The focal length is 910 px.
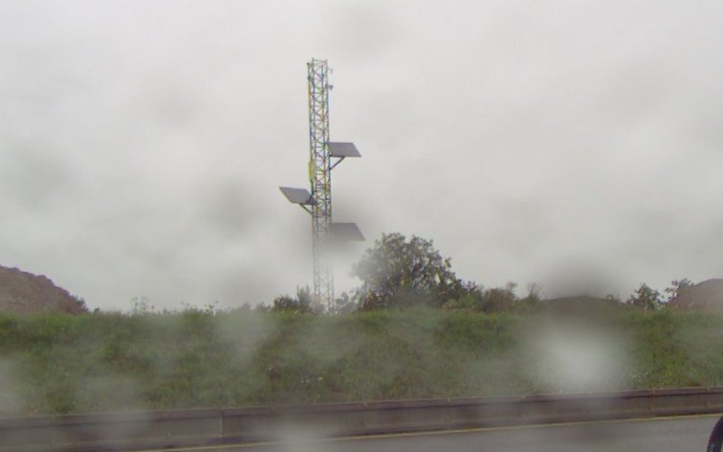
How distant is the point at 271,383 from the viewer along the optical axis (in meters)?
19.6

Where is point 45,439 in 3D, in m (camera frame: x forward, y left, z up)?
(11.08, 3.90, -2.53)

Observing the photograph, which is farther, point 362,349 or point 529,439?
point 362,349

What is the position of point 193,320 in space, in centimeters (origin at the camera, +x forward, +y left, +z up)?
(2168, 403, -218)

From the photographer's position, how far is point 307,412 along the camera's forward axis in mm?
13055

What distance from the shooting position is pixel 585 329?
26671 millimetres

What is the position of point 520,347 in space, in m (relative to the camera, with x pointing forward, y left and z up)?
(24.54, -4.34, -3.19)

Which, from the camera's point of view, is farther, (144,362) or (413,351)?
(413,351)

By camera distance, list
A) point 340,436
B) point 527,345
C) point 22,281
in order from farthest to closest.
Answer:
point 22,281
point 527,345
point 340,436

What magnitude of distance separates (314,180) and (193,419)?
80.9 ft

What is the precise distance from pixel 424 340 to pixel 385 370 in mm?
2418

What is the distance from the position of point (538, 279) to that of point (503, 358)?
81.5ft

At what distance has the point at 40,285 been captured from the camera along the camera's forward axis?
3247cm

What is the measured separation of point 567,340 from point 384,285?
177 ft

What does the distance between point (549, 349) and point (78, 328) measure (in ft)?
40.9

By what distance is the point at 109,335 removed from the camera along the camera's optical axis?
20053 millimetres

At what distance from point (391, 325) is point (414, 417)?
33.0 ft

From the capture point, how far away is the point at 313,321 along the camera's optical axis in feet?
75.1

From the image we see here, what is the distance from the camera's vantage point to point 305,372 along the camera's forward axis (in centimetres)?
2026

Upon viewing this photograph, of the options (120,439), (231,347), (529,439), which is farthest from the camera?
(231,347)

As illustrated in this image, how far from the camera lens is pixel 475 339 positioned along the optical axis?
24.3 meters

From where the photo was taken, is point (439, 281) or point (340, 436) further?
point (439, 281)

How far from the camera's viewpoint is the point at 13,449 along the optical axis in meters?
11.0
